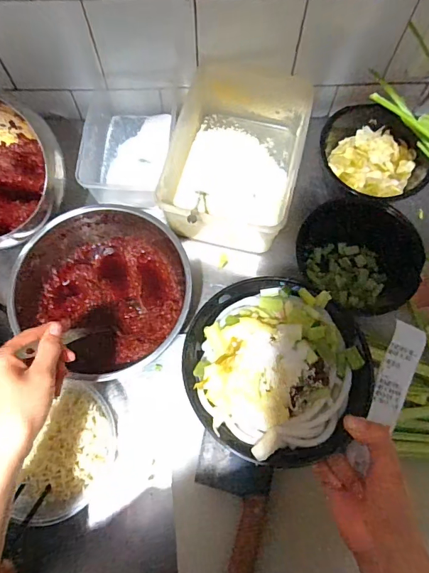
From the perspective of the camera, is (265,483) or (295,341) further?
(265,483)

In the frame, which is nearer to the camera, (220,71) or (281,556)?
(281,556)

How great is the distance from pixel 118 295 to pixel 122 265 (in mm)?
48

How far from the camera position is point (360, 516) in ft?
1.143

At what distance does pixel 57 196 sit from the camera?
584 millimetres

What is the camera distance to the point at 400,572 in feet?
1.069

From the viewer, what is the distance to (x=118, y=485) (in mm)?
557

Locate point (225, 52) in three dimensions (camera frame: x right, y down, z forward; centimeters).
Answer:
(1.9, -39.6, 69.1)

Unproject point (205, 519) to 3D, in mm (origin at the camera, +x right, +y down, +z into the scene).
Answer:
(-11, 295, 517)

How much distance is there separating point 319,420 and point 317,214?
0.384 m

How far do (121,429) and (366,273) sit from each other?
43.1cm

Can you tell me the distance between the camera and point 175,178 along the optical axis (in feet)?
2.060

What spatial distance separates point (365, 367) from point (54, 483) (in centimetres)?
39.6

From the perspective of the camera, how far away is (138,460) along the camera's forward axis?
0.562 meters

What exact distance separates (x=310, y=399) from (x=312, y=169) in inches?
18.28

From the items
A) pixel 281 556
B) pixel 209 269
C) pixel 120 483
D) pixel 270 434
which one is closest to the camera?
pixel 270 434

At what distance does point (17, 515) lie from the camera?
18.85 inches

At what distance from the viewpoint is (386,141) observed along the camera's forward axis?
65.2cm

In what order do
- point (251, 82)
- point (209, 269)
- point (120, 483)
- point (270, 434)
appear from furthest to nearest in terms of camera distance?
point (251, 82)
point (209, 269)
point (120, 483)
point (270, 434)

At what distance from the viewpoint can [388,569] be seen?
0.330m

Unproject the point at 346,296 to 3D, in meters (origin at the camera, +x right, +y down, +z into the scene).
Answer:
(0.197, 0.014, 0.609)

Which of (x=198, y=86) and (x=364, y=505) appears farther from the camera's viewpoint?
(x=198, y=86)

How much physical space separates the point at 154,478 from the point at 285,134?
0.585m
